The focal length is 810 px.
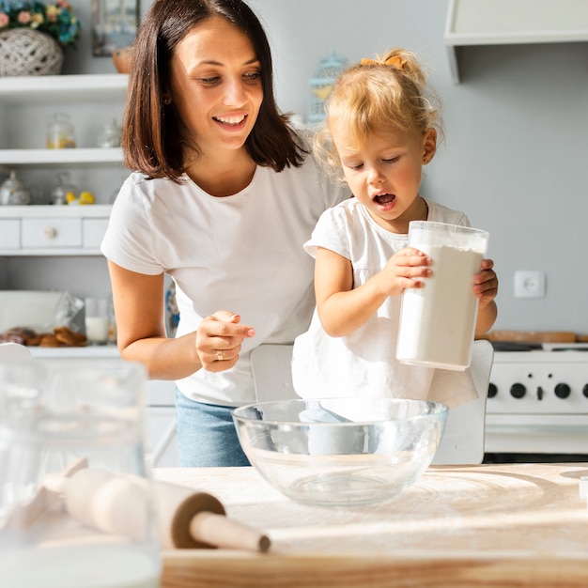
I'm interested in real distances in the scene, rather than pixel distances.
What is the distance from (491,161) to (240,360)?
1.79 metres

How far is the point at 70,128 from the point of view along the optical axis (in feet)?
10.2

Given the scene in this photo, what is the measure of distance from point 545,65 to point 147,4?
4.95 feet

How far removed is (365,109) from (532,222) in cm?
184

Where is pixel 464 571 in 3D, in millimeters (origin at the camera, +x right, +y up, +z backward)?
(111, -181, -525)

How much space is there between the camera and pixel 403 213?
1348 millimetres

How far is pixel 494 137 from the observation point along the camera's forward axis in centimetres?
294

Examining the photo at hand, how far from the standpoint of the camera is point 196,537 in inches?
23.3

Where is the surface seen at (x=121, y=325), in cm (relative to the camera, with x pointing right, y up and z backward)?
(-31, -6, -145)

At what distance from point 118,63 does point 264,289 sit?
1851 millimetres

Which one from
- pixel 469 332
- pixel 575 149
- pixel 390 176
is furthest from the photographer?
pixel 575 149

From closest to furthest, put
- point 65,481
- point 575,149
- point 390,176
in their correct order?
point 65,481, point 390,176, point 575,149

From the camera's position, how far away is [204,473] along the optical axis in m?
0.88

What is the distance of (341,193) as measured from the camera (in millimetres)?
1499

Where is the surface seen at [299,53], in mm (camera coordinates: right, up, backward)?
(20, 917, -3064)

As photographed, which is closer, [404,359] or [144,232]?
[404,359]

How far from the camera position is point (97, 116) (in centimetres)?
322

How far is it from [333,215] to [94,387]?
0.92 metres

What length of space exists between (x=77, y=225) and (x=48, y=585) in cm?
263

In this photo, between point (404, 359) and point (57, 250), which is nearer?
point (404, 359)

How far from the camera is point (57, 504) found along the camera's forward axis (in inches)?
19.7

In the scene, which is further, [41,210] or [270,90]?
[41,210]

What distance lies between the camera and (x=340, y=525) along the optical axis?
677mm
